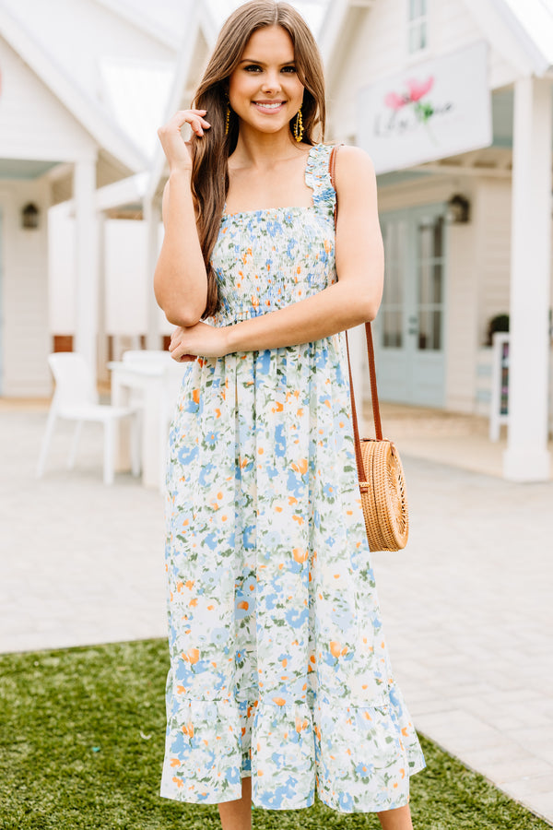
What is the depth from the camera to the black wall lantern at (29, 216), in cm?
1400.8
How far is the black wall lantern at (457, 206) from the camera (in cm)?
1136.7
